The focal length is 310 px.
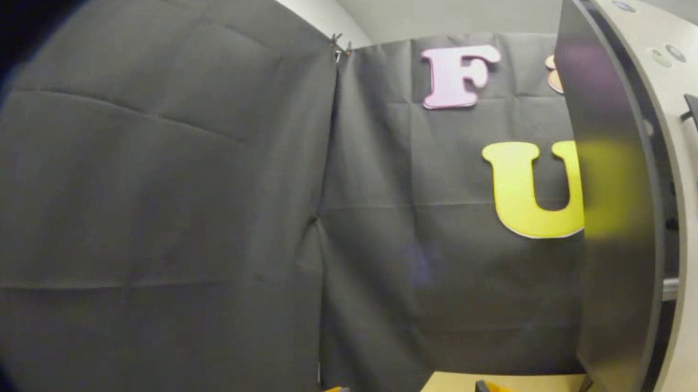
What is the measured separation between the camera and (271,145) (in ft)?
2.84

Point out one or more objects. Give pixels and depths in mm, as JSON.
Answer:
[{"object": "tall grey cabinet", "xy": [612, 207], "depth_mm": 360}]

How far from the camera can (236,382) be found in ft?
1.92

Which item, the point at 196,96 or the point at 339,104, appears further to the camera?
the point at 339,104

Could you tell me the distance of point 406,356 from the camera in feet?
2.63

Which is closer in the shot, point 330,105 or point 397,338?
point 397,338

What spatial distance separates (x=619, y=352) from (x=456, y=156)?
2.447ft

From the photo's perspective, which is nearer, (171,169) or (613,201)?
(613,201)

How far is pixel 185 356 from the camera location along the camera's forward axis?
1.693 ft

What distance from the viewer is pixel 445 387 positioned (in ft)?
2.01

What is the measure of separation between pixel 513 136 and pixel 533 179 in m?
0.17

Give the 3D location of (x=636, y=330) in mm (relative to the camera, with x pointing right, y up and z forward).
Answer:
(377, -194, 220)

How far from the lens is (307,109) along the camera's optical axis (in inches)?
40.07

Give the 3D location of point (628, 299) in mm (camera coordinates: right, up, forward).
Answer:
(400, -160, 268)

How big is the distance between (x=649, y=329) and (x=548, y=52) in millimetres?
1131

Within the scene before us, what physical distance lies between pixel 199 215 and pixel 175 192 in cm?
8.6

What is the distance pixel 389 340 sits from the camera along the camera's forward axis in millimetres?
835

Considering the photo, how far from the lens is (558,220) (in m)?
0.67
